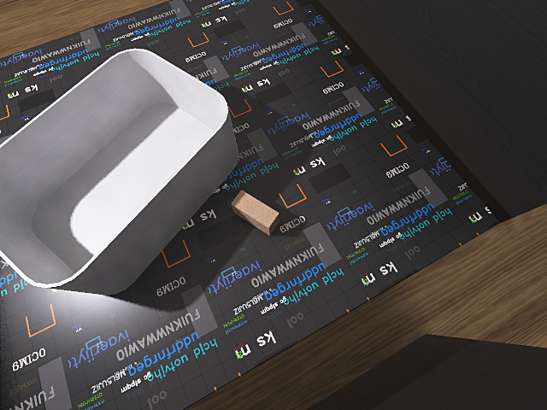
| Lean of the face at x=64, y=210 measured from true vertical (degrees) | 90 |
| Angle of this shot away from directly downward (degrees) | 21 |
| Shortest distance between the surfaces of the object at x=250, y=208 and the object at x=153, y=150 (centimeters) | 6.4 |
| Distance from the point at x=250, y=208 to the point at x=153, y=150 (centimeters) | 27.8 |
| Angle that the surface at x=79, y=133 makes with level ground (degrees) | 90 |
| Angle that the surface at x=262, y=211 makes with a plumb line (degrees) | 90 |
